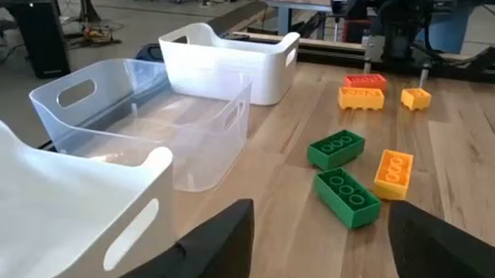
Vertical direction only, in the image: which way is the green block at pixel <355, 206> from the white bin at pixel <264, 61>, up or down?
down
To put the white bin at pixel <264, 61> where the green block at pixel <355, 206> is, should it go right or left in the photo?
right
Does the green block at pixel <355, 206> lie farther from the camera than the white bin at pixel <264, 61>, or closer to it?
closer
